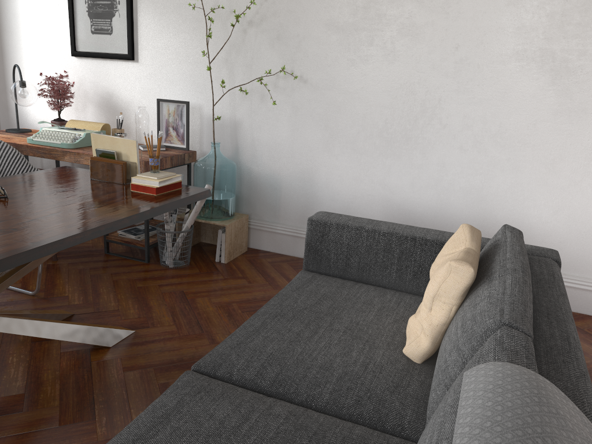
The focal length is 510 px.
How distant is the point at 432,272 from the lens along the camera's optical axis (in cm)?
210

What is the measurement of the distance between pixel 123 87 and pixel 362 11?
2.08 meters

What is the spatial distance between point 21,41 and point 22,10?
259 mm

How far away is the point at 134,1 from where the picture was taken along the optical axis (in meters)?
4.02

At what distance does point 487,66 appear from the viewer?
3.21m

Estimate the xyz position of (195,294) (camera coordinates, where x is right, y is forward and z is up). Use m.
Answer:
(-0.64, 3.23, -0.39)

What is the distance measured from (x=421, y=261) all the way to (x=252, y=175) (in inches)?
72.9

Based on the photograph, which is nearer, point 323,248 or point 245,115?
point 323,248

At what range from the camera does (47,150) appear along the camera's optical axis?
3.70 meters

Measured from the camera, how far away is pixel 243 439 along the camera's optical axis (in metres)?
1.42

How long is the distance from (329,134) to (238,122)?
29.3 inches

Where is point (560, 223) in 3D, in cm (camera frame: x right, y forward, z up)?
(169, 328, 6)

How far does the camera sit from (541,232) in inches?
131

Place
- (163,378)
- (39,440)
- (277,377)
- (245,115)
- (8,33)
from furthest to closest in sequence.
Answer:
(8,33)
(245,115)
(163,378)
(39,440)
(277,377)

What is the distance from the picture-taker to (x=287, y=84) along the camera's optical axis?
3.72m

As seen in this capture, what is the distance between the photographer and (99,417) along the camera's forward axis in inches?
81.1

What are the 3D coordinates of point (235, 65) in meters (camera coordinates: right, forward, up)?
(-0.46, 3.84, 1.26)

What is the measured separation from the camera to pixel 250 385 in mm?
1744

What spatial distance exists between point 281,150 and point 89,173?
146 centimetres

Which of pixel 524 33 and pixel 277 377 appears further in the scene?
pixel 524 33

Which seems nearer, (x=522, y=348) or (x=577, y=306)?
(x=522, y=348)

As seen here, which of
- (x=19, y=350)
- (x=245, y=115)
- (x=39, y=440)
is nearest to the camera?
(x=39, y=440)

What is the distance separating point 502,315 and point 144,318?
2066 millimetres
